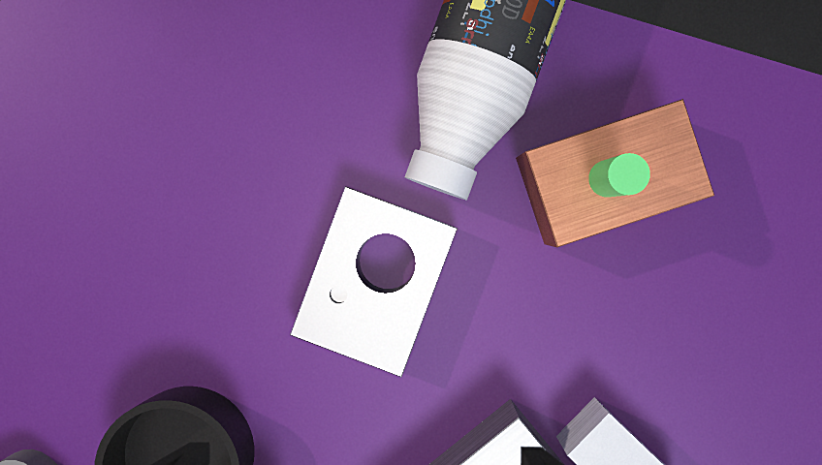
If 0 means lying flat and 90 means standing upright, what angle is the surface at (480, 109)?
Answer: 28 deg
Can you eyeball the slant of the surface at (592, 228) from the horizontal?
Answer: 0 deg
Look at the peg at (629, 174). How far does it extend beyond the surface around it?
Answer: 3 centimeters
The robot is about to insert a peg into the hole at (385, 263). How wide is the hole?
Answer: 3 centimeters
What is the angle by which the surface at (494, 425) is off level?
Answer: 90 deg
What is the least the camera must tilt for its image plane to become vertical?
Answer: 88 deg
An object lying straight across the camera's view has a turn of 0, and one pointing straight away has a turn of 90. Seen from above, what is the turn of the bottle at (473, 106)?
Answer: 70 deg
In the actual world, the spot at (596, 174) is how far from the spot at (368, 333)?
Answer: 12 centimeters
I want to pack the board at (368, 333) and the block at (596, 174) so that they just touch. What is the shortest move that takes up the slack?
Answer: 4 centimeters
